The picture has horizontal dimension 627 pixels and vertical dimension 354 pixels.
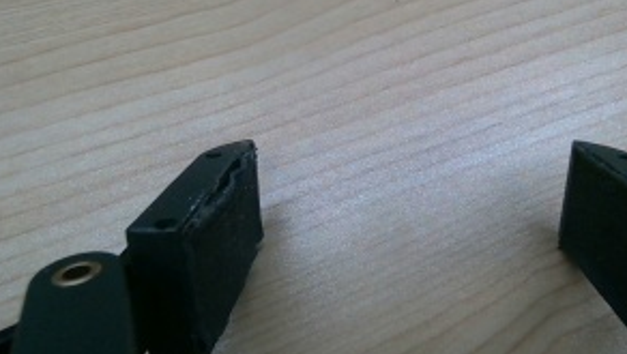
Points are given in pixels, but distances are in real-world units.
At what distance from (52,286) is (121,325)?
14mm

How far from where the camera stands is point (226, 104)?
0.411 feet

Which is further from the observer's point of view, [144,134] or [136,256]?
[144,134]

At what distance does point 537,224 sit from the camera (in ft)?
0.335

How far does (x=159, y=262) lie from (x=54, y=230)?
0.191 feet

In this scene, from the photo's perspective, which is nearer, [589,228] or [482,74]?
[589,228]

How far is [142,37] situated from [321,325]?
96 millimetres

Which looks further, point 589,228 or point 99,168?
point 99,168

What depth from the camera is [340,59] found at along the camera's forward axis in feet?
0.421

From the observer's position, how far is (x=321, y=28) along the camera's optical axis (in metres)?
0.134

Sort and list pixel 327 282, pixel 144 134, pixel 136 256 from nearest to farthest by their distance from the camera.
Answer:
pixel 136 256 < pixel 327 282 < pixel 144 134

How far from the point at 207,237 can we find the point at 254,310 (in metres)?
0.033

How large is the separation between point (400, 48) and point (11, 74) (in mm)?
108

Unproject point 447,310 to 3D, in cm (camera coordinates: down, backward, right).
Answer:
(2.8, -9.6, 2.8)

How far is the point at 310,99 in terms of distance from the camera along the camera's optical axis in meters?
0.123

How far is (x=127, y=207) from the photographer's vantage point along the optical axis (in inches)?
4.52

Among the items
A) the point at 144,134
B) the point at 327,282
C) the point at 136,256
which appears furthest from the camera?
the point at 144,134

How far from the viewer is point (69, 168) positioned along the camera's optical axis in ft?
0.398

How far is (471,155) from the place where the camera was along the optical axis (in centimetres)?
11.1

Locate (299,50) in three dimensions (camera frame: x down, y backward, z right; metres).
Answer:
(-0.036, -0.131, -0.004)

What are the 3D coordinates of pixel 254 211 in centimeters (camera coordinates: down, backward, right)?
(0.7, -9.5, -1.1)

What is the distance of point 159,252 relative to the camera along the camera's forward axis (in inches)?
2.70
